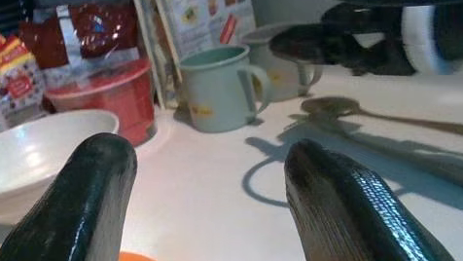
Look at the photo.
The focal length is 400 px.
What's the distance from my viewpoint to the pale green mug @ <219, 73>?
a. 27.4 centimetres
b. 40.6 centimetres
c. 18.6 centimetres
b.
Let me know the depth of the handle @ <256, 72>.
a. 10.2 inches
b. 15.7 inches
b.
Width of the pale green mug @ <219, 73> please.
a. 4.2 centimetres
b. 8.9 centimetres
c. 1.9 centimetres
b.
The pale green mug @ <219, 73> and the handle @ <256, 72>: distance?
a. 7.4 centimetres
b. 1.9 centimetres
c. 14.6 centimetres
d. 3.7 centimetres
d.
